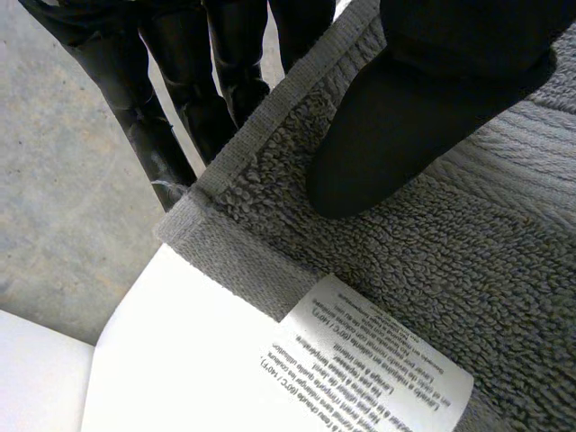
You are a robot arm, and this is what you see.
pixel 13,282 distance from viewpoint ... 468mm
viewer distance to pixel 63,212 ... 475mm
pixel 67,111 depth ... 452mm
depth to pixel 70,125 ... 457mm
